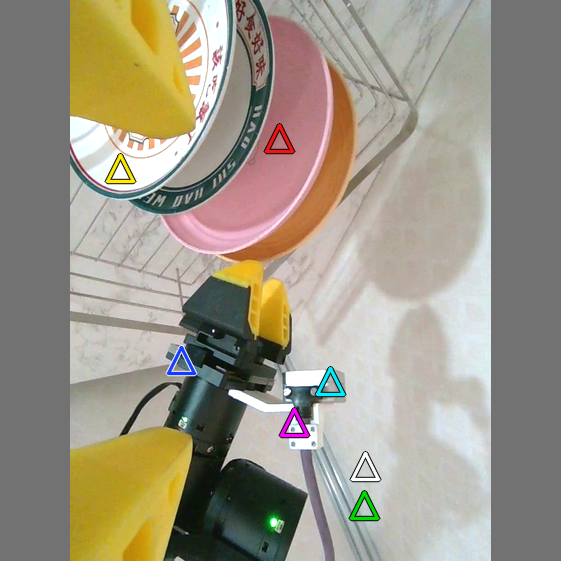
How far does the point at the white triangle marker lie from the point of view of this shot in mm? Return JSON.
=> {"value_mm": 649}
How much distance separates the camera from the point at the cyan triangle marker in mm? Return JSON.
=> {"value_mm": 240}
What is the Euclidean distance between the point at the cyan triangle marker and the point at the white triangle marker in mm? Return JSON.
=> {"value_mm": 513}
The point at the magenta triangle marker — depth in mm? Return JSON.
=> {"value_mm": 231}
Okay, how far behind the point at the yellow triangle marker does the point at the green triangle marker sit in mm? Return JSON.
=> {"value_mm": 412}
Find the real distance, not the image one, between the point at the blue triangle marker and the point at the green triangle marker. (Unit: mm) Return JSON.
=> {"value_mm": 610}
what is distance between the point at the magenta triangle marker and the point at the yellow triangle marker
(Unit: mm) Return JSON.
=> {"value_mm": 220}
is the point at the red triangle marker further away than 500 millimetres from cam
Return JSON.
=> {"value": false}
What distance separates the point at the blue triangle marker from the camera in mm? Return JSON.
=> {"value_mm": 249}
